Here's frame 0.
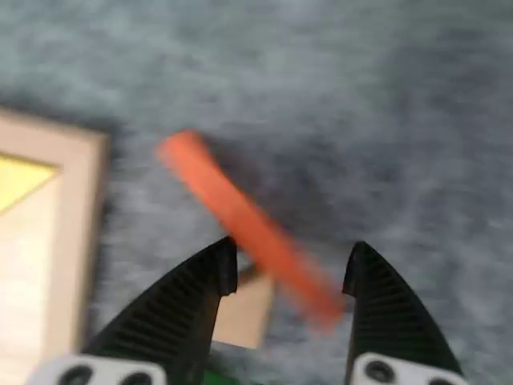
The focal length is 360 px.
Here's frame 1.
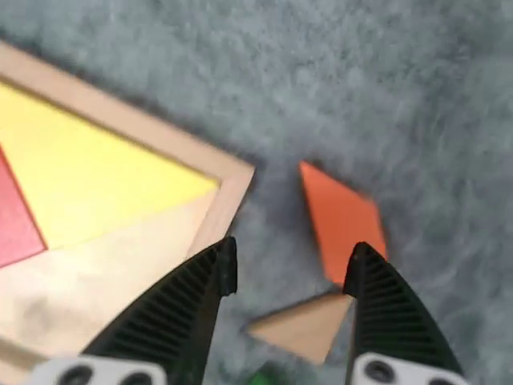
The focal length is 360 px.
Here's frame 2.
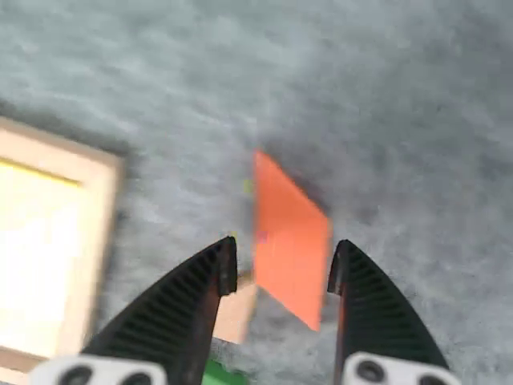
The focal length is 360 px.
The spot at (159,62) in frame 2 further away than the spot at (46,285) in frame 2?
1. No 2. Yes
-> 1
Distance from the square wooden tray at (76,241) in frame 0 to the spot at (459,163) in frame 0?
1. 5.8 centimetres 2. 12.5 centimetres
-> 2
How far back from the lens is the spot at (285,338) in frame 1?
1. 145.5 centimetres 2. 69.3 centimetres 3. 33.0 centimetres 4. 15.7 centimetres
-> 4
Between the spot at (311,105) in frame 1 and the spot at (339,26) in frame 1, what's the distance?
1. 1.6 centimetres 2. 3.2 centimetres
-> 2
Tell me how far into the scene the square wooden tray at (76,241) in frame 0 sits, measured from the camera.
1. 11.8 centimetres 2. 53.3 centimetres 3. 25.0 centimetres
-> 1
